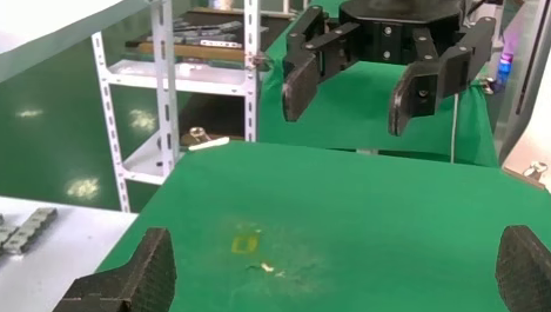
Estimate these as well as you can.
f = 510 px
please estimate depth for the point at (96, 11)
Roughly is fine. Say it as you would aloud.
Five hundred sixty-seven millimetres.
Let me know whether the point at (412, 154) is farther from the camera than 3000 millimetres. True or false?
False.
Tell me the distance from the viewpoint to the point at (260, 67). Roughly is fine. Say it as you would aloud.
One thousand four hundred twenty-six millimetres.
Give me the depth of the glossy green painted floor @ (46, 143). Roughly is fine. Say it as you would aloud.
Two thousand four hundred sixty-nine millimetres.
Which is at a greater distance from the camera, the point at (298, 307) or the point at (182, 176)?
The point at (182, 176).
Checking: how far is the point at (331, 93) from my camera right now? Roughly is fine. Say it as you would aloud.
One thousand four hundred eight millimetres.
